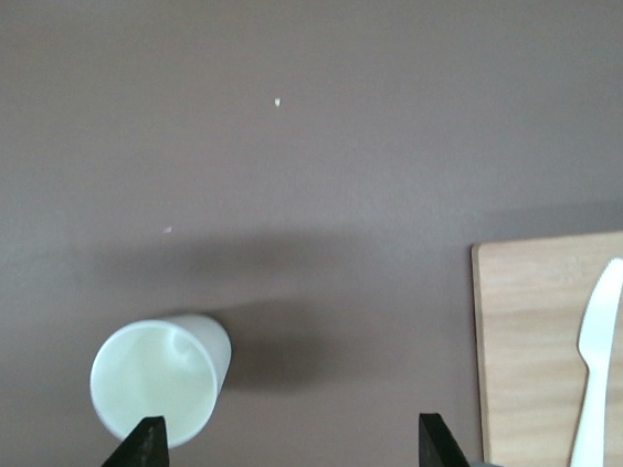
Which way should the camera pan to bring the cup at (x=161, y=367) to the centre of the view, right or left? left
Which direction, right or left, do you sweep the cup at (x=161, y=367) to get it closer to the gripper, as the camera sees it? right
